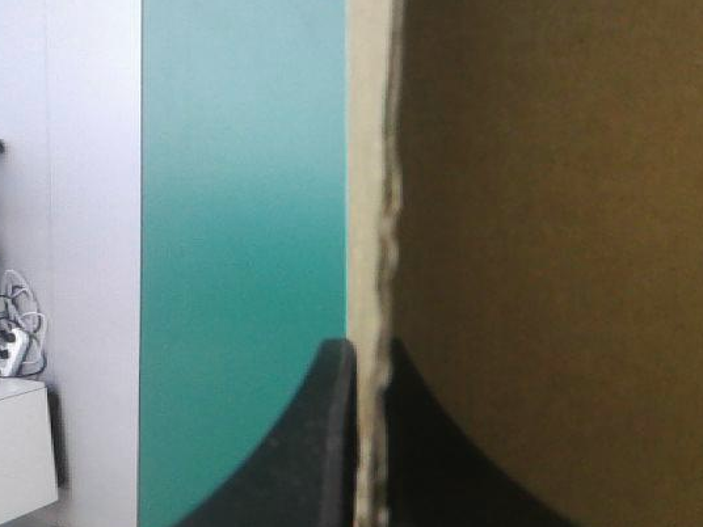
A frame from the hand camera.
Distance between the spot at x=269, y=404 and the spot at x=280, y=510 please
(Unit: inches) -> 14.3 in.
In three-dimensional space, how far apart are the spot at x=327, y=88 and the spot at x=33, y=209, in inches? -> 85.5 in.
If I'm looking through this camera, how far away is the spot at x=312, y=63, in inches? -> 14.1 in.
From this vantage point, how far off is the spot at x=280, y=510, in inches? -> 2.7 in.
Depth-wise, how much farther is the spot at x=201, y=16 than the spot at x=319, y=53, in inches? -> 2.3 in.
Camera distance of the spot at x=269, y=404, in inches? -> 16.7 in.
